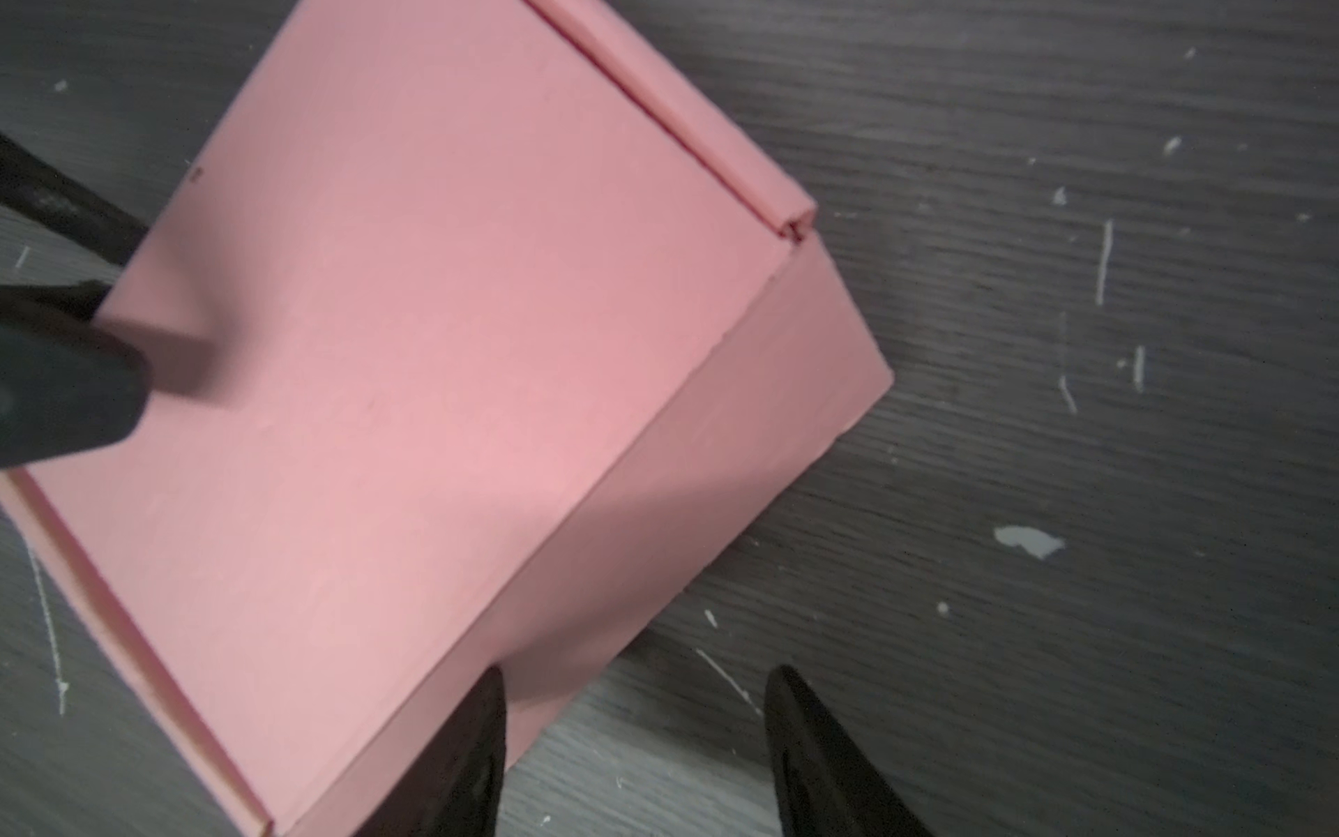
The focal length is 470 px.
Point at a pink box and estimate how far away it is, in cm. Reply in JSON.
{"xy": [504, 280], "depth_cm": 8.0}
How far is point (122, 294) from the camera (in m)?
0.100
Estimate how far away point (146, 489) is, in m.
0.097
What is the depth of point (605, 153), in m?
0.076
